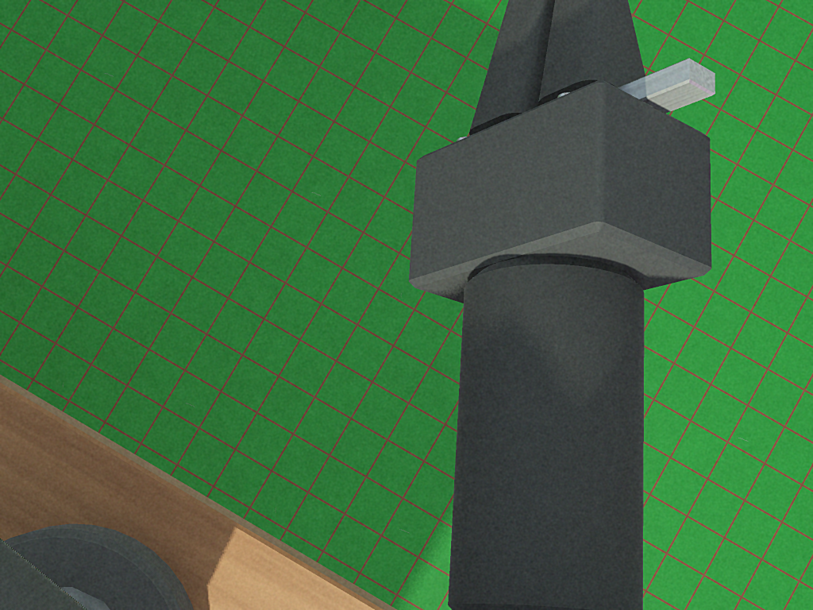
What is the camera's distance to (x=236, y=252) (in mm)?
1537

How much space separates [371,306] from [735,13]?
628mm

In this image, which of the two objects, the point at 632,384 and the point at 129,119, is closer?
the point at 632,384

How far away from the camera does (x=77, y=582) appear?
56.9cm

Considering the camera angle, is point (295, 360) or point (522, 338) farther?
point (295, 360)

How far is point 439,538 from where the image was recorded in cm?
150.0

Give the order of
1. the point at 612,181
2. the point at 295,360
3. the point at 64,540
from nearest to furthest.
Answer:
the point at 612,181
the point at 64,540
the point at 295,360

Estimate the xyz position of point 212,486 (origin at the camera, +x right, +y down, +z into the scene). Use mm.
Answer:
(-250, 233, 1506)

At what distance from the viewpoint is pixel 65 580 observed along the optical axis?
1.867 feet

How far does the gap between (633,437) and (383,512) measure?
4.185 ft

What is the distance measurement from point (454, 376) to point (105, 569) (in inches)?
38.40

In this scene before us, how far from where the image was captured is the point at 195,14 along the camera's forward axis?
1.57 m

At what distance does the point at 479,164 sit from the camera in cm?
27.7

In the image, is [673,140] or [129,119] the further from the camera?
[129,119]

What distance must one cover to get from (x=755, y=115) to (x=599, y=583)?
1421 millimetres

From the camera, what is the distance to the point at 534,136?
0.866 feet

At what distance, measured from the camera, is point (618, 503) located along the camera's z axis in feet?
0.80

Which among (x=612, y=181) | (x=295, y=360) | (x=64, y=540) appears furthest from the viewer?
(x=295, y=360)

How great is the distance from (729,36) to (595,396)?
4.690ft

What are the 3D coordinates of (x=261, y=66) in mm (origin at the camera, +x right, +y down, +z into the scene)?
(-193, -318, 1563)

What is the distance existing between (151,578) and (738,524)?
1094 mm

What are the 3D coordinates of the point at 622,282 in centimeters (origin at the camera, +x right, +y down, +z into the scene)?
(4.8, -0.5, 25.9)

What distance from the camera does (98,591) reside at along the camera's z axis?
56.9 cm
